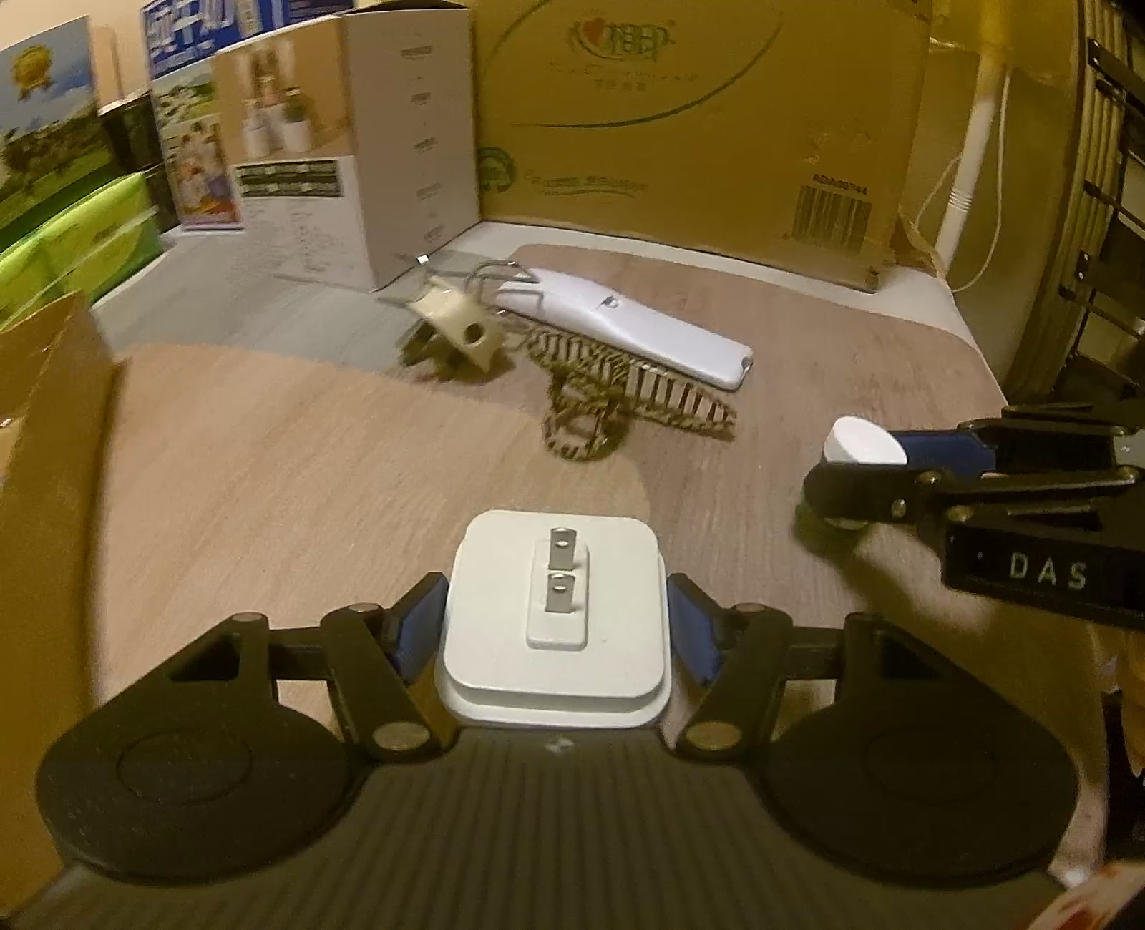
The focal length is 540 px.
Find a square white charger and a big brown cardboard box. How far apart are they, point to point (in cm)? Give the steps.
Square white charger: pixel (594, 660), depth ≈ 11.5 cm
Big brown cardboard box: pixel (753, 130), depth ≈ 29.1 cm
Gap in the image plane ≈ 28.8 cm
Depth gap = 29.1 - 11.5 = 17.6 cm
Total distance = √(gap in the image plane² + depth gap²) = √(28.8² + 17.6²) = 33.8 cm
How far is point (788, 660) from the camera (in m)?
0.083
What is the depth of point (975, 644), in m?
0.149
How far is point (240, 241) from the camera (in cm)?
39.9
